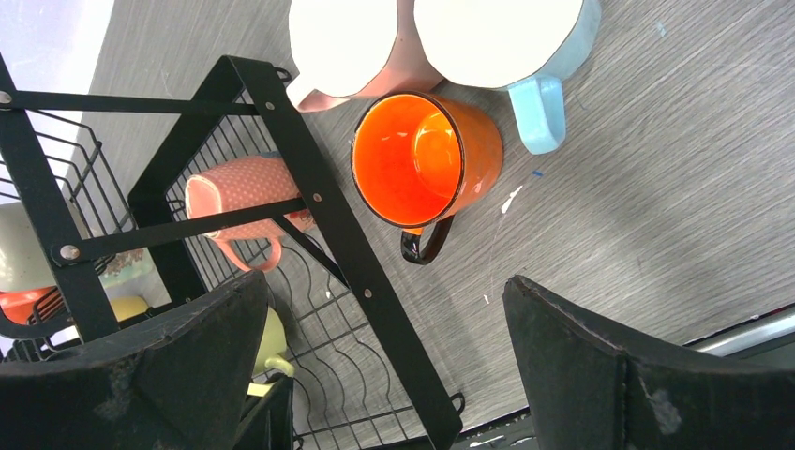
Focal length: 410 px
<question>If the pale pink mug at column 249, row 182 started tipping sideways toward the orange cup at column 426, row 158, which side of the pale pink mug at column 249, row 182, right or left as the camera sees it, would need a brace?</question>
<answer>Right.</answer>
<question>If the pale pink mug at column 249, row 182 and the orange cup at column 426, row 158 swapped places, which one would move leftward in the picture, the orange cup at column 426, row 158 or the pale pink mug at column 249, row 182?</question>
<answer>The orange cup.</answer>
